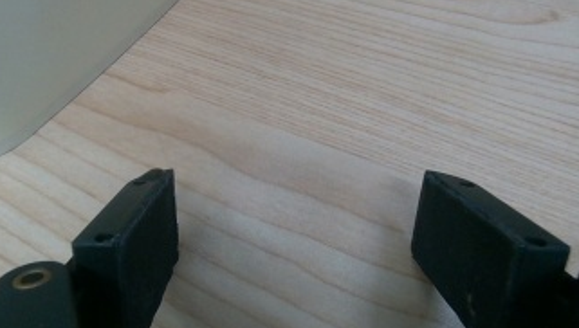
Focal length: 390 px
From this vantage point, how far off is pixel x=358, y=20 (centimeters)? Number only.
15.6

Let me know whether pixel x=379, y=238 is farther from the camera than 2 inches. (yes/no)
Yes

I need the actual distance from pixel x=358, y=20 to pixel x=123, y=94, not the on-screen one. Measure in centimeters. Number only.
9.2

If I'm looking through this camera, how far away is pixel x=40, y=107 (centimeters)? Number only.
11.8

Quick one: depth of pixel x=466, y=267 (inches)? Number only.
3.0

